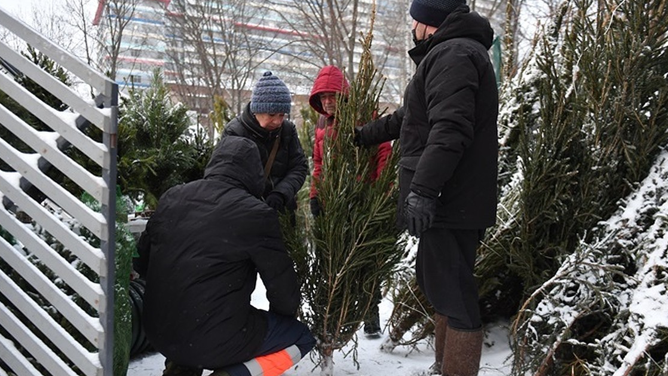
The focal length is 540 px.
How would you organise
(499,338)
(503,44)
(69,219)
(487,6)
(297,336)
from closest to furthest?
(69,219)
(297,336)
(499,338)
(503,44)
(487,6)

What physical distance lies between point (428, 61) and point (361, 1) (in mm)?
14720

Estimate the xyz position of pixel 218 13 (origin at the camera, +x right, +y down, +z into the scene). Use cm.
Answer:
(-473, -714, 2208)

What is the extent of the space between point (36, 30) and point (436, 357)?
250 centimetres

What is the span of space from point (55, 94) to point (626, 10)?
2.79 metres

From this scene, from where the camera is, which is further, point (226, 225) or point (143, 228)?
point (143, 228)

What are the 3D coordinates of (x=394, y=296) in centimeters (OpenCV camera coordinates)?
(39, 71, 352)

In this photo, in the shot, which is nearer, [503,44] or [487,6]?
[503,44]

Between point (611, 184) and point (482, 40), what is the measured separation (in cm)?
108

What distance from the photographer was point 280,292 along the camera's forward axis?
8.79 feet

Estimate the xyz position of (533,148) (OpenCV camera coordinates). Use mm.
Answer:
(1130, -223, 3063)

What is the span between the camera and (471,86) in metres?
2.43

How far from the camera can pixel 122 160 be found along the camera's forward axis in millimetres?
3713

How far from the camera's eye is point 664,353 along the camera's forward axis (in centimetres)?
242

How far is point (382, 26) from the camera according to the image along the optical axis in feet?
73.2

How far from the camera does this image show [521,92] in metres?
3.70

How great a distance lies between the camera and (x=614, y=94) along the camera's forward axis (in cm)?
293

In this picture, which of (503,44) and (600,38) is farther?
(503,44)

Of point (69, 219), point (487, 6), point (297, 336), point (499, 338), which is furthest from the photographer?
point (487, 6)

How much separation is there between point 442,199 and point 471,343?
711 mm

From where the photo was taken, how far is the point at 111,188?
67.4 inches

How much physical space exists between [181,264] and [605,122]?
2315mm

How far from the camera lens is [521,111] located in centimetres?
339
